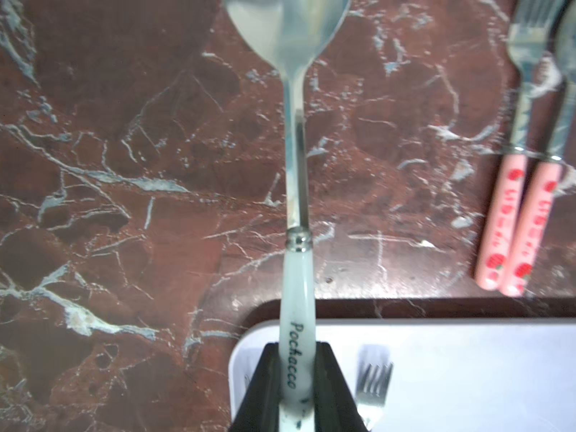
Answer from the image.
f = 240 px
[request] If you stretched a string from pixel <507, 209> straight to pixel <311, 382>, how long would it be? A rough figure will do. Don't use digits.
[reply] fifteen centimetres
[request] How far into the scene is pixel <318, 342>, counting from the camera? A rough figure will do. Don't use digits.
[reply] nine centimetres
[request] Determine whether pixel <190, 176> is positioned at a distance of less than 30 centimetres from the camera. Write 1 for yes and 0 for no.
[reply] 1
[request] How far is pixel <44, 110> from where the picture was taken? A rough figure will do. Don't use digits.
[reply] fifteen centimetres
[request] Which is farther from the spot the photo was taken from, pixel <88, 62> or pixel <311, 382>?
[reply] pixel <88, 62>
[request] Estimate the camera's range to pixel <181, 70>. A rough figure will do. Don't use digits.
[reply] fourteen centimetres
